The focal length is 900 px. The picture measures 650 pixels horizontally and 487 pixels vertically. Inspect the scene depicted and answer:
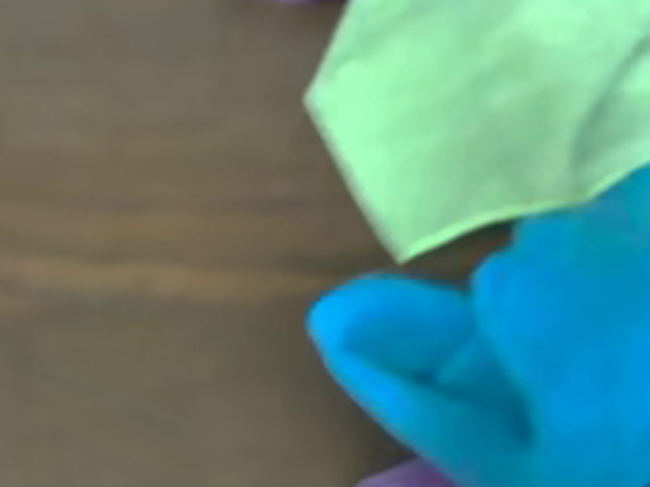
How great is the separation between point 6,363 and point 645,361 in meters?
0.240

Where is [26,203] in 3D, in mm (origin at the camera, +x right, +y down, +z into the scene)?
(-127, -16, 390)

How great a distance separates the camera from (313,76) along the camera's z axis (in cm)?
44.0

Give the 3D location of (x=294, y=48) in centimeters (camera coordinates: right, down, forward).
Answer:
(-1.4, -9.4, 44.8)

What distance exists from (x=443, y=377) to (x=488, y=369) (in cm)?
1.8

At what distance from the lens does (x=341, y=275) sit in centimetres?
38.3

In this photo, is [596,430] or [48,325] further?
[48,325]

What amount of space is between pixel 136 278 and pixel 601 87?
0.208 m

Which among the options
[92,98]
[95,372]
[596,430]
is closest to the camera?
[596,430]

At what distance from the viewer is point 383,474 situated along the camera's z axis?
0.320 meters

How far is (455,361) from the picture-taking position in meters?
0.344

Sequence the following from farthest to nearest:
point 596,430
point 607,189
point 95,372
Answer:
point 607,189
point 95,372
point 596,430

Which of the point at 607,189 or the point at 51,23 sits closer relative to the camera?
the point at 607,189

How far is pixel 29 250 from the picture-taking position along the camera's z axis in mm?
378

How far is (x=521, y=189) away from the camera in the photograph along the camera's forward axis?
1.168ft

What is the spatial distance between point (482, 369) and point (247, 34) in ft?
0.702

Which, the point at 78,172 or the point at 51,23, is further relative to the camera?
the point at 51,23

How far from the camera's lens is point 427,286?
1.204 feet

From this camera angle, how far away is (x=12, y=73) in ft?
1.400

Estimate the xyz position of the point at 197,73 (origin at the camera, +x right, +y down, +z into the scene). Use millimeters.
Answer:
(-59, -79, 435)

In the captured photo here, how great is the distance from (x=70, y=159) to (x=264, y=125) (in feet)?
0.287

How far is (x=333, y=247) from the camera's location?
0.390 m

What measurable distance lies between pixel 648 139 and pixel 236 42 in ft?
0.653
